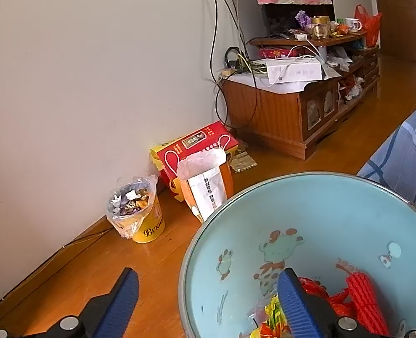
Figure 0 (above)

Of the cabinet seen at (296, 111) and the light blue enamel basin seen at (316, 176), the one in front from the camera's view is the light blue enamel basin.
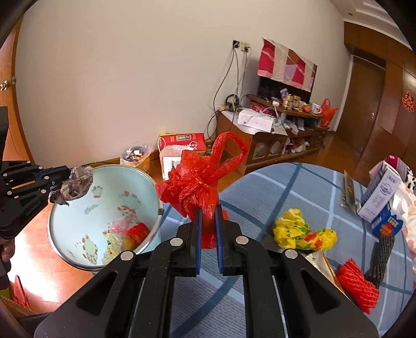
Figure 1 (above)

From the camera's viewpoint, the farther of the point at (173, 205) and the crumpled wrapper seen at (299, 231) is the crumpled wrapper seen at (299, 231).
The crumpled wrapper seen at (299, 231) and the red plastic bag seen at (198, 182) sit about 14 cm from each other.
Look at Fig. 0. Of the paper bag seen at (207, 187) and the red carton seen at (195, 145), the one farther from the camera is the red carton.
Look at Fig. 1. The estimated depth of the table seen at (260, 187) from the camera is 27 cm.
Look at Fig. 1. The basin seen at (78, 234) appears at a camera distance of 25 cm.
